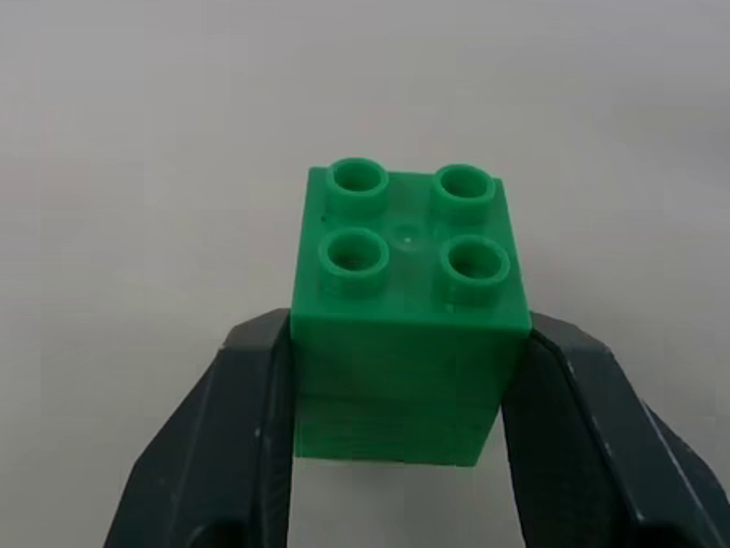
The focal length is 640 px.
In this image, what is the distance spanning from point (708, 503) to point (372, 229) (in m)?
0.053

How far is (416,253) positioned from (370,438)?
29 millimetres

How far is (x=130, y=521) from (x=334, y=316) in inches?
1.32

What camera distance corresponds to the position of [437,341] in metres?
0.082

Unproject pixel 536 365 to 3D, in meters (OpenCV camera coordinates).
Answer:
(0.022, 0.012, 0.081)

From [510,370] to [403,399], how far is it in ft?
0.051

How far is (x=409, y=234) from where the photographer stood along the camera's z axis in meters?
0.092

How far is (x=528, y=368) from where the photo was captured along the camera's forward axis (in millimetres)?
83

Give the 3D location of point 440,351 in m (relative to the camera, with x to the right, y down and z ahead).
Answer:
(0.010, 0.010, 0.084)

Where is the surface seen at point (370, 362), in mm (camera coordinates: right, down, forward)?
(1, 12, 86)

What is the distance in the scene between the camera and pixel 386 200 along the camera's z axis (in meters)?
0.095

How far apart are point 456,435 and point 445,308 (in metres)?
0.024

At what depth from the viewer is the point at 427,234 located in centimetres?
9.3

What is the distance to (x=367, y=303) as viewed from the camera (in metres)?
0.082

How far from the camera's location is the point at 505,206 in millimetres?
97

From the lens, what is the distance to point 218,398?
0.223ft

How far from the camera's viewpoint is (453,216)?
0.093 meters

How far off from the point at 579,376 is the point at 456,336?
0.053 feet
